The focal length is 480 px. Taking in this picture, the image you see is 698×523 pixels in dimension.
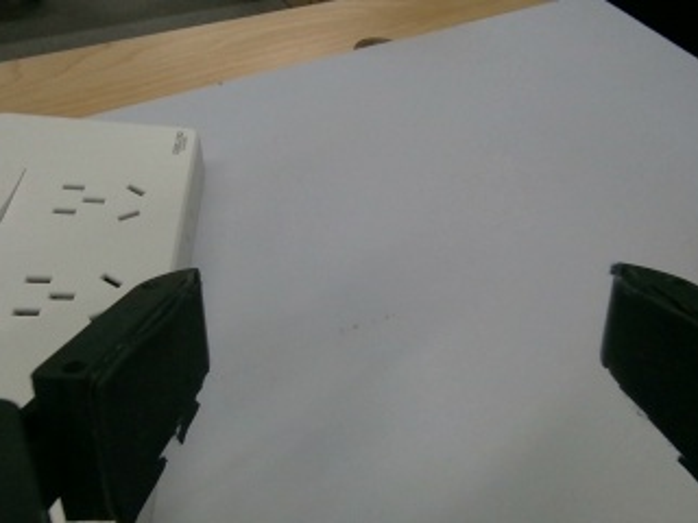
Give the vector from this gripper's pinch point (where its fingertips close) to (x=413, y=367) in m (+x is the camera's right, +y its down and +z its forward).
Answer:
(0.015, 0.036, 0.081)

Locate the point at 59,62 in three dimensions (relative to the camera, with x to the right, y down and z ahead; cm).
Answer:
(-18.5, -12.8, 30.3)

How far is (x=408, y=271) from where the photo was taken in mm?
223

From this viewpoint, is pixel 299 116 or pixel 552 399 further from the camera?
pixel 299 116

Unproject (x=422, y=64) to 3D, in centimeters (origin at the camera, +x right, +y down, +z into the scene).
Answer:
(5.1, -13.9, 33.2)

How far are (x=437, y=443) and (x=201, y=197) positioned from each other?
152mm

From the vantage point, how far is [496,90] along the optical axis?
328 mm

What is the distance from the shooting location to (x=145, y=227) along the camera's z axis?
18.2cm

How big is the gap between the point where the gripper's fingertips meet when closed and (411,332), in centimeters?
9.5

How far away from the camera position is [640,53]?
399mm

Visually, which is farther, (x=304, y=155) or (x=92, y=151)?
(x=304, y=155)

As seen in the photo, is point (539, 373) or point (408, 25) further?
point (408, 25)

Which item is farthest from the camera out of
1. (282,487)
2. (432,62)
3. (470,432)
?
(432,62)

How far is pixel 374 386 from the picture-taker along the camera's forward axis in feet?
0.613

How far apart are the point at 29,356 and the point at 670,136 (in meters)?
0.394

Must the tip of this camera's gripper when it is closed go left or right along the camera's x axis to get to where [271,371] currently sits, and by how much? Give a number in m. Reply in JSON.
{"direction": "left", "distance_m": 0.041}

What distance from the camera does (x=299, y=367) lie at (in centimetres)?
18.7

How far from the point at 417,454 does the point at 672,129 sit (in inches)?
12.29

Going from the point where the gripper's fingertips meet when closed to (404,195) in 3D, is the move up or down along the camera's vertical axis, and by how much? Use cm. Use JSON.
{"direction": "up", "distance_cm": 4.3}

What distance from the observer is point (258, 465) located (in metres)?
0.164

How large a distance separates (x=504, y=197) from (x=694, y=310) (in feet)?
0.655

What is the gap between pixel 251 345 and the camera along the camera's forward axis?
0.621 feet

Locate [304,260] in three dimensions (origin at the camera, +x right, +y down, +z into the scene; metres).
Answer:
(-0.020, -0.001, 0.217)

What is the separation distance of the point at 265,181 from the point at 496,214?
0.407ft

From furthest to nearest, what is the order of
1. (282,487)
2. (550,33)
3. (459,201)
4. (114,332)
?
1. (550,33)
2. (459,201)
3. (282,487)
4. (114,332)

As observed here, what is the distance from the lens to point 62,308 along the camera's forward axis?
0.158 metres

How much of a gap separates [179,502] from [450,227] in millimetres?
170
